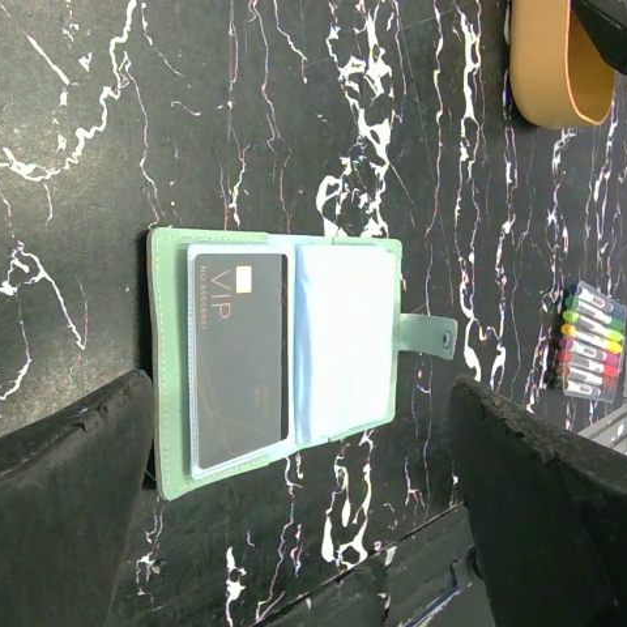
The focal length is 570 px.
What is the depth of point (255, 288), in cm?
24.0
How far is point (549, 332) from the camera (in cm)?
49.8
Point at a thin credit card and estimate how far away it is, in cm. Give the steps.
Pixel: (238, 297)
Opposite edges: (238, 252), (242, 455)
Size in pixels = sqrt((242 - 238)^2 + (455 - 252)^2) = 203 px
Actual size ≈ 8.6 cm
Depth = focal length * actual size / size in pixels = 570 * 8.6 / 203 = 24.1 cm
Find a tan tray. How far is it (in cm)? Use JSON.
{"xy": [561, 77], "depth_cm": 37.2}
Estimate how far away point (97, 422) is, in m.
0.111
